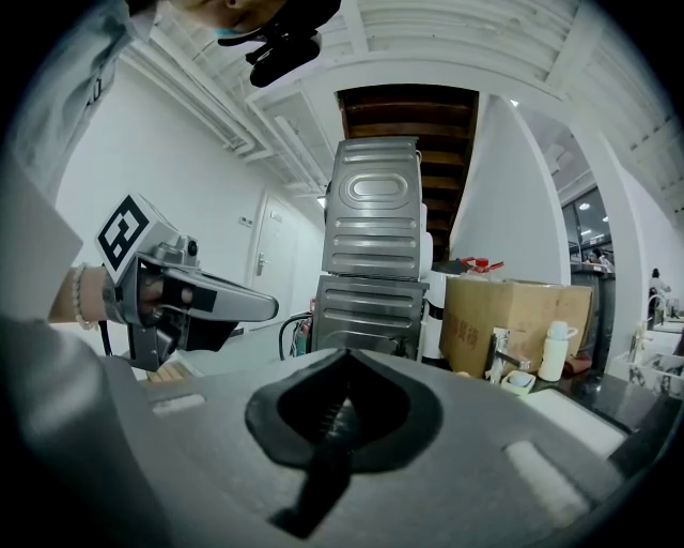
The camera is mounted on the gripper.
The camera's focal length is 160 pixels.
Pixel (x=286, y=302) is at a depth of 9.6 ft.
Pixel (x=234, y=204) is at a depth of 5.6 ft.
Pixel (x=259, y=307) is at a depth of 0.4 ft.
